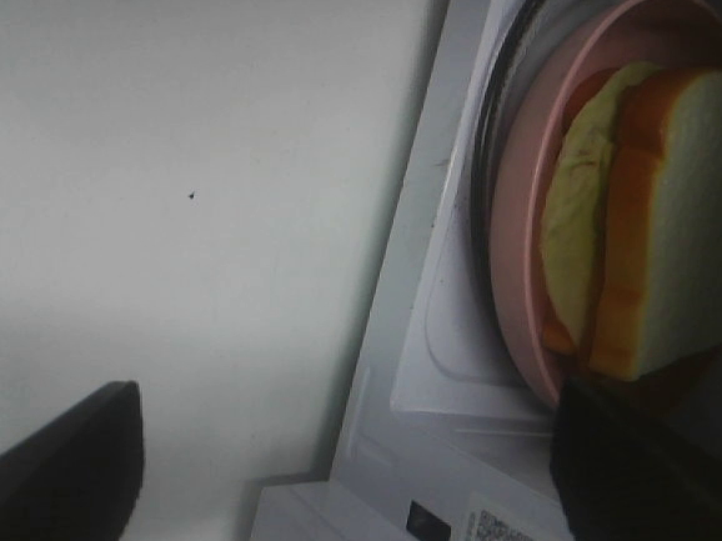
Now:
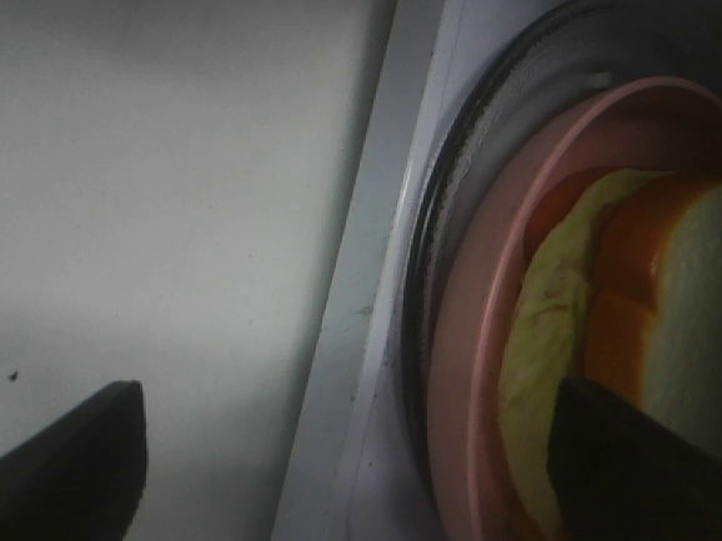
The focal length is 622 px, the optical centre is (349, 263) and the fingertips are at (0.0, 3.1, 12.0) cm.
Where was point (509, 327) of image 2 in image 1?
[551, 177]
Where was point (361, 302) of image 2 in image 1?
[438, 158]
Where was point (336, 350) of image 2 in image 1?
[417, 196]
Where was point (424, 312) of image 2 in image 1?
[487, 166]
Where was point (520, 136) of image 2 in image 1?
[561, 38]
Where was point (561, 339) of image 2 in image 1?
[590, 187]
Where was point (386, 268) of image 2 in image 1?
[460, 130]
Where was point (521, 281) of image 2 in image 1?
[561, 143]
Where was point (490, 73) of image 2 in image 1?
out of view
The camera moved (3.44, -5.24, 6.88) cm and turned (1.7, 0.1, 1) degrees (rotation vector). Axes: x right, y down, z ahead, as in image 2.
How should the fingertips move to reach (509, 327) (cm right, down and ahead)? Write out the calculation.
In image 1: (551, 177)
Lens distortion: small
With the camera's turn undone = (551, 177) rotated by (-1.7, -0.1, -1) degrees = (548, 192)
Shift in y = 192 − 327 = -135 px
Pixels from centre = 192 − 263 = -71 px
Depth = (focal length × move down − pixels from centre × move ahead) / shift = (622 × (-5.24) − (-71) × 6.88) / (-135) = (-3259.28 − (-488.48)) / (-135) = -2770.8 / (-135) = 20.5 cm
Right of the camera = (x − centre x) × depth / focal length = (509 − 349) × 20.5 / 622 = 5.3 cm
Down from the camera = (y − centre y) × depth / focal length = (327 − 263) × 20.5 / 622 = 2.1 cm
Offset = (right, down, depth) − fingertips = (5.3, 2.1, 20.5) − (0.0, 3.1, 12.0) = (5.3, -1.0, 8.5) cm
Would closing now pinch that exact spot? no
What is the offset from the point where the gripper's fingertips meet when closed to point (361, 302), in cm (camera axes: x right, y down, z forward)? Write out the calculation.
In image 1: (438, 158)
Lens distortion: small
With the camera's turn undone = (438, 158) rotated by (-1.7, -0.1, -1) degrees = (435, 175)
Shift in y = 175 − 302 = -127 px
Pixels from centre = 175 − 263 = -88 px
Depth = (focal length × move down − pixels from centre × move ahead) / shift = (622 × (-5.24) − (-88) × 6.88) / (-127) = (-3259.28 − (-605.44)) / (-127) = -2653.84 / (-127) = 20.9 cm
Right of the camera = (x − centre x) × depth / focal length = (361 − 349) × 20.9 / 622 = 0.4 cm
Down from the camera = (y − centre y) × depth / focal length = (302 − 263) × 20.9 / 622 = 1.3 cm
Offset = (right, down, depth) − fingertips = (0.4, 1.3, 20.9) − (0.0, 3.1, 12.0) = (0.4, -1.8, 8.9) cm
Would closing now pinch that exact spot? no
